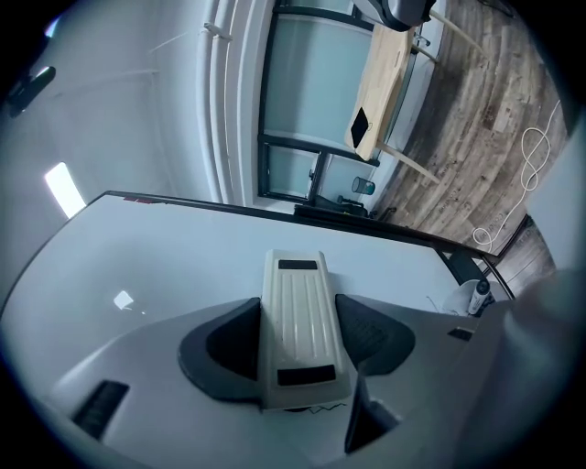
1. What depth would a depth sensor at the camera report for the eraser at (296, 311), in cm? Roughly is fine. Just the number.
8
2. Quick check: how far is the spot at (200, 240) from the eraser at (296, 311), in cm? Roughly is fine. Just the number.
15
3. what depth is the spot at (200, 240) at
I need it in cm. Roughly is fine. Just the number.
16
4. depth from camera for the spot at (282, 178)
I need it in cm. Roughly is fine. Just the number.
213
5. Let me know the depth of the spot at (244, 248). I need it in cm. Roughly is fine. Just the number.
16
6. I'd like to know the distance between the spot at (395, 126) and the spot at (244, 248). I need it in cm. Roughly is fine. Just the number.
220
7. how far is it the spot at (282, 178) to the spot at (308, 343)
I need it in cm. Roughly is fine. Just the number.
229
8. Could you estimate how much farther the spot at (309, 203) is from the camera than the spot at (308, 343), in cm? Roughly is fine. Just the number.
206
